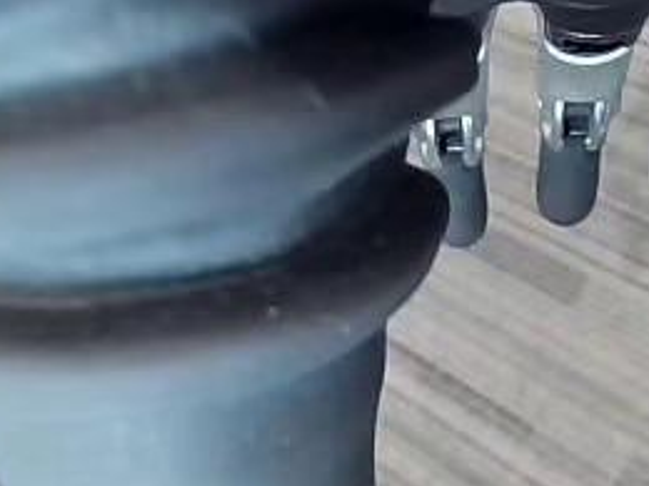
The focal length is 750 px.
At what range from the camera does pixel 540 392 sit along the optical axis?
560mm

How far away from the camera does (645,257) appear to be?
53.0 centimetres

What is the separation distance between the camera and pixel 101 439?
0.06 meters

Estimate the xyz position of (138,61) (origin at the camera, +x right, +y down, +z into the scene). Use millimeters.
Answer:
(-11, -11, 50)

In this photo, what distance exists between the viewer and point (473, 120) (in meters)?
0.15

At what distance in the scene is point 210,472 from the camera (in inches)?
2.47

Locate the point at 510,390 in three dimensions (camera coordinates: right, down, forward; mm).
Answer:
(146, 116, 573)

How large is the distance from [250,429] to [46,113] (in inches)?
1.09

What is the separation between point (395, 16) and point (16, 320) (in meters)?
0.04

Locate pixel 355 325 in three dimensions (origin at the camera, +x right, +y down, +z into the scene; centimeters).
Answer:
(0.3, 0.7, 6.1)

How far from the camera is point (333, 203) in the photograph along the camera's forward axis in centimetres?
5.9

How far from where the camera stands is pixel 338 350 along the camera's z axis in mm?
61

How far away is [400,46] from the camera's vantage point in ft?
0.19

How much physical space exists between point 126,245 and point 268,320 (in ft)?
0.04

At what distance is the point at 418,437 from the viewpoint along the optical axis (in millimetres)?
611
